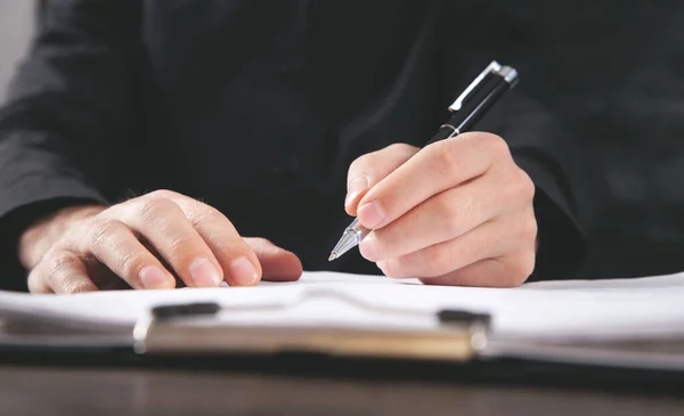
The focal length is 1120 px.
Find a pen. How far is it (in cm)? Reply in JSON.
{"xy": [454, 127], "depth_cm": 54.9}
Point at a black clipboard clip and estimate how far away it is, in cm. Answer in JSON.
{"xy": [308, 336], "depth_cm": 33.2}
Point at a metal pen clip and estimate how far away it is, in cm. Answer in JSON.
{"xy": [480, 78], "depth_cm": 56.1}
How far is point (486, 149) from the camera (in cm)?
50.5
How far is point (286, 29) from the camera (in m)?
0.697
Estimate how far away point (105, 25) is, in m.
0.754
